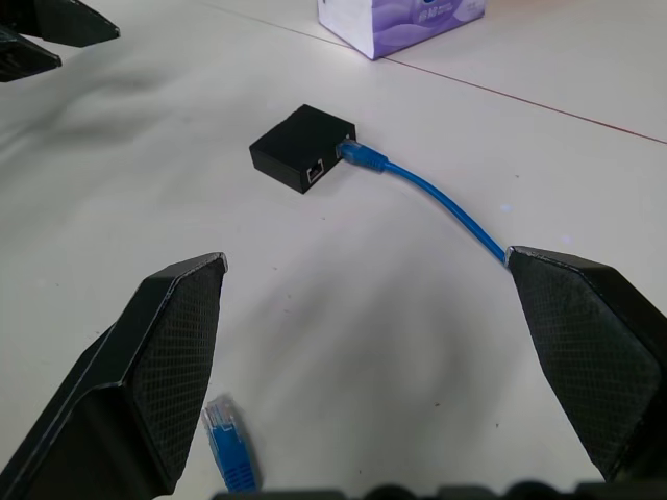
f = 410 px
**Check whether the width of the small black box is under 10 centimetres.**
yes

